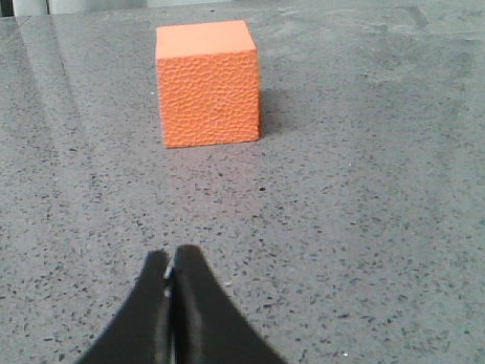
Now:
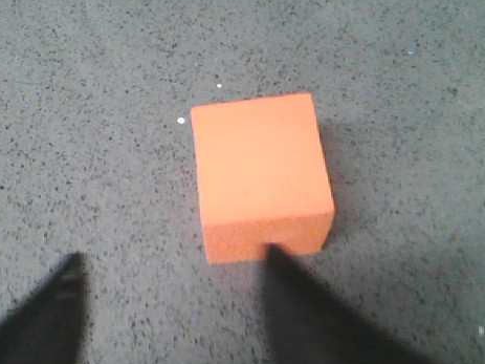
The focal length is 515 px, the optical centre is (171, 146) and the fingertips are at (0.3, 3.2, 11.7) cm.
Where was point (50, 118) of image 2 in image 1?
[48, 95]
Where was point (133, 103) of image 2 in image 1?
[116, 87]
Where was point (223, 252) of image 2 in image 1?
[175, 120]
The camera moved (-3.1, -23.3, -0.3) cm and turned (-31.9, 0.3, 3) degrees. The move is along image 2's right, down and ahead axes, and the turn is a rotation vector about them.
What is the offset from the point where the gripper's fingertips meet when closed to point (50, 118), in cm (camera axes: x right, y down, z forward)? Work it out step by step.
Match in image 1: (48, 95)
Lens distortion: small
Without the rotation = (48, 95) rotated by (31.9, -0.3, -3) degrees = (2, -241)
Parallax in y = -241 - 118 = -359 px
Pixels from centre = -241 - 146 = -387 px
Depth = (focal length * move down - pixels from centre * move ahead) / parallax = (515 * (-23.3) - (-387) * (-0.3)) / (-359) = (-11999.5 - 116.1) / (-359) = -12115.6 / (-359) = 33.7 cm
Right of the camera = (x - centre x) * depth / focal length = (50 - 171) * 33.7 / 515 = -7.9 cm
Down from the camera = (y - centre y) * depth / focal length = (118 - 146) * 33.7 / 515 = -1.8 cm
From the fingertips = (right, down, depth) - fingertips = (-7.9, -1.8, 33.7) - (0.3, 3.2, 11.7) = (-8.2, -5.0, 22.0) cm
Between the fingers? no
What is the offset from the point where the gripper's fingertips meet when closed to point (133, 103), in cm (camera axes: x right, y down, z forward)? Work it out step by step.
Match in image 1: (116, 87)
Lens distortion: small
Without the rotation = (116, 87) rotated by (31.9, -0.3, -3) degrees = (85, -258)
Parallax in y = -258 - 103 = -361 px
Pixels from centre = -258 - 146 = -404 px
Depth = (focal length * move down - pixels from centre * move ahead) / parallax = (515 * (-23.3) - (-404) * (-0.3)) / (-361) = (-11999.5 - 121.2) / (-361) = -12120.7 / (-361) = 33.6 cm
Right of the camera = (x - centre x) * depth / focal length = (133 - 171) * 33.6 / 515 = -2.5 cm
Down from the camera = (y - centre y) * depth / focal length = (103 - 146) * 33.6 / 515 = -2.8 cm
From the fingertips = (right, down, depth) - fingertips = (-2.5, -2.8, 33.6) - (0.3, 3.2, 11.7) = (-2.8, -6.0, 21.9) cm
Between the fingers? no
